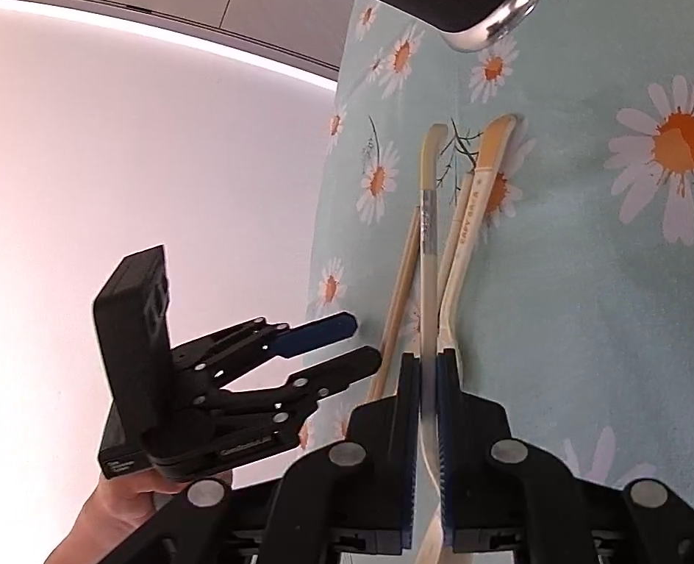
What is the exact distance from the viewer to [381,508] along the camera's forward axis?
0.240 feet

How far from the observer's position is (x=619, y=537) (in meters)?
0.058

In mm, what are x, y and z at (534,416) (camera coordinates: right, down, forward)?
(70, 53, 157)

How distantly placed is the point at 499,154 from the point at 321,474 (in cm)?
16.4

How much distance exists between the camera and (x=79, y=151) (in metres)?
1.289

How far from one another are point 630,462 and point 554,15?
19.9 cm

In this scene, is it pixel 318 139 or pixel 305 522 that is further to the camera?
pixel 318 139

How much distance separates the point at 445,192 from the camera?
24.0 centimetres

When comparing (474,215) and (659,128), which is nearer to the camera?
(659,128)

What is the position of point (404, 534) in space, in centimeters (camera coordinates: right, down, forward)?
(0.8, 4.5, 7.0)

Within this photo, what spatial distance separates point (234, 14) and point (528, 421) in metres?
1.619

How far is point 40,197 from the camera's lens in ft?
4.001

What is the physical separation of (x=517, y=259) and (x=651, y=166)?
7.1cm

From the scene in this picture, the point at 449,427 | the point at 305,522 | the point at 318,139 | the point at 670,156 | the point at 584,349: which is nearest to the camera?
the point at 305,522

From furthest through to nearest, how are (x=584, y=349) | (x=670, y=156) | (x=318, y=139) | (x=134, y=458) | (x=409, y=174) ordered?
(x=318, y=139), (x=409, y=174), (x=134, y=458), (x=584, y=349), (x=670, y=156)

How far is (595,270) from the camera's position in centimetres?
14.1

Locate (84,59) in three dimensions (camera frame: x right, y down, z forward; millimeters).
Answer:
(-1007, -772, 1306)

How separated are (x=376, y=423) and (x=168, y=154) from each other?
5.064ft

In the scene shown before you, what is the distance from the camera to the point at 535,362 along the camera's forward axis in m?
0.162

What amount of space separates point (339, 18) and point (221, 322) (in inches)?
42.92

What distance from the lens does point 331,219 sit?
0.402 meters

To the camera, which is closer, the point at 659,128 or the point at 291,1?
the point at 659,128

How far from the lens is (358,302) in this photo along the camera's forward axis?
32.1cm
